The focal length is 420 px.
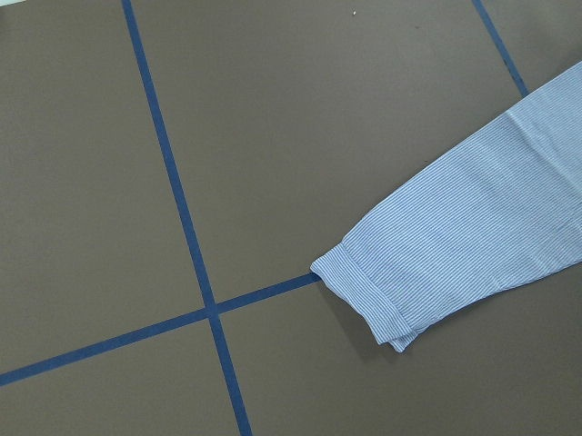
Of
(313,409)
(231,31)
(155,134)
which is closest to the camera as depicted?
(313,409)

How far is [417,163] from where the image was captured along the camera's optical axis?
45.3 cm

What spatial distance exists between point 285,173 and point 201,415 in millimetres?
245

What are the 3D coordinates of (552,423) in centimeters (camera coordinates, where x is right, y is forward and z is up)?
(24.4, 39.2, -19.0)

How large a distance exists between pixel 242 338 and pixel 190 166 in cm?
18.1

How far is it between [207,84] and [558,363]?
456mm

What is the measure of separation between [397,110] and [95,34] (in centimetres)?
34.7

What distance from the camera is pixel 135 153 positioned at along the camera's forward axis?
0.44 meters

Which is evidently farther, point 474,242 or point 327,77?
point 327,77

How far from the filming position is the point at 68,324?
0.39m

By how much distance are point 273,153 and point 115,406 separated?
0.930 ft

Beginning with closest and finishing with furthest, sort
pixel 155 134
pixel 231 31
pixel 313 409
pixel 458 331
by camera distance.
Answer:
pixel 313 409
pixel 458 331
pixel 155 134
pixel 231 31

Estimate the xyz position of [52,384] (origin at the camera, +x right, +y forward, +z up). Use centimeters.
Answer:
(-21.5, 37.8, -14.8)

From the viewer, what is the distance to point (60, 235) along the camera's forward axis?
413 millimetres

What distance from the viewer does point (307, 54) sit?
1.573 feet

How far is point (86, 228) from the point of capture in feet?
1.36

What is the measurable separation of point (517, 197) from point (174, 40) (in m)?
0.41

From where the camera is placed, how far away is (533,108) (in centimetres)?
47.6

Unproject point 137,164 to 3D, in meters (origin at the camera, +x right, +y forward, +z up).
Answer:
(-0.158, 0.436, 0.057)

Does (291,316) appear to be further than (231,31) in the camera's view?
No

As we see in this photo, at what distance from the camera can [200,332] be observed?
0.40 metres

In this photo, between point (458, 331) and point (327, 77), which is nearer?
point (458, 331)

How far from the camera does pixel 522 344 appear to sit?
1.343 feet
